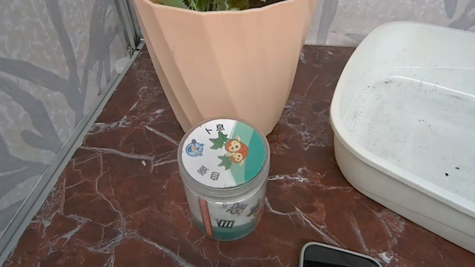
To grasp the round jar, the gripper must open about 2.8 inches.
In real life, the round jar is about 4.4 inches long.
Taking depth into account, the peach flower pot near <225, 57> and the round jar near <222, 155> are 3.2 inches apart.
